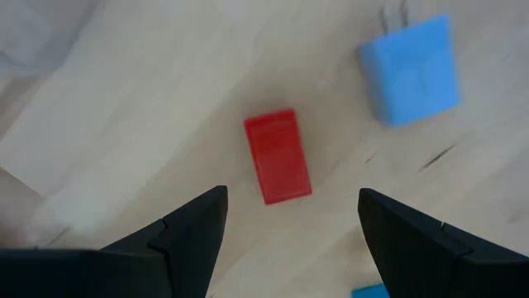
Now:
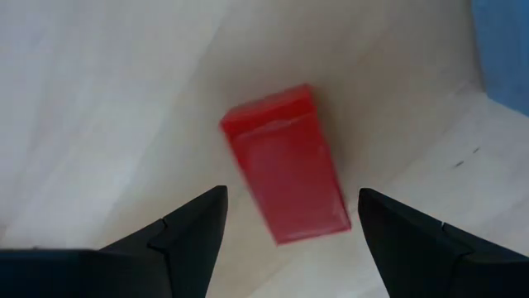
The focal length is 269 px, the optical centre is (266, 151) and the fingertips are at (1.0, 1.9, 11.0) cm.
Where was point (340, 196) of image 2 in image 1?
[306, 172]
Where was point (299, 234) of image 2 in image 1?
[280, 197]
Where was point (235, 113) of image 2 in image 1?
[252, 116]
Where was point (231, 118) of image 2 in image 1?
[249, 118]
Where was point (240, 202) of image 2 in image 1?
[242, 181]
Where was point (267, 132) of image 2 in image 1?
[271, 127]
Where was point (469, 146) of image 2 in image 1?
[370, 151]
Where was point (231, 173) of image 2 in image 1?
[239, 158]
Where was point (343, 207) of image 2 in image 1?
[307, 179]
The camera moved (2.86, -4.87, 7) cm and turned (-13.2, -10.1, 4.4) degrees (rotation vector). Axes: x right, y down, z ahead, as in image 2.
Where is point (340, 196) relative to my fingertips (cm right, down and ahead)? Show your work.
Match in image 1: (306, 172)
Lens distortion: small
With the camera's turn undone = (306, 172) rotated by (13.2, 10.1, -4.4) degrees = (356, 104)
Parallax in y = 104 - 196 = -92 px
Pixels from centre = 104 - 151 = -47 px
Depth = (focal length * move down - pixels from centre * move ahead) / parallax = (269 * (-4.87) - (-47) * 7) / (-92) = (-1310.03 - (-329)) / (-92) = -981.03 / (-92) = 10.7 cm
Right of the camera = (x - centre x) * depth / focal length = (340 - 266) * 10.7 / 269 = 2.9 cm
Down from the camera = (y - centre y) * depth / focal length = (196 - 151) * 10.7 / 269 = 1.8 cm
Offset = (right, down, depth) - fingertips = (2.9, 1.8, 10.7) - (1.0, 1.9, 11.0) = (1.9, -0.1, -0.3) cm
Between the fingers? yes
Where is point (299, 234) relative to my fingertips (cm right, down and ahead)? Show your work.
Match in image 1: (280, 197)
Lens distortion: small
With the camera's turn undone = (280, 197) rotated by (13.2, 10.1, -4.4) degrees = (329, 132)
Parallax in y = 132 - 234 = -102 px
Pixels from centre = 132 - 151 = -19 px
Depth = (focal length * move down - pixels from centre * move ahead) / parallax = (269 * (-4.87) - (-19) * 7) / (-102) = (-1310.03 - (-133)) / (-102) = -1177.03 / (-102) = 11.5 cm
Right of the camera = (x - centre x) * depth / focal length = (299 - 266) * 11.5 / 269 = 1.4 cm
Down from the camera = (y - centre y) * depth / focal length = (234 - 151) * 11.5 / 269 = 3.5 cm
Offset = (right, down, depth) - fingertips = (1.4, 3.5, 11.5) - (1.0, 1.9, 11.0) = (0.4, 1.6, 0.5) cm
Between the fingers? maybe
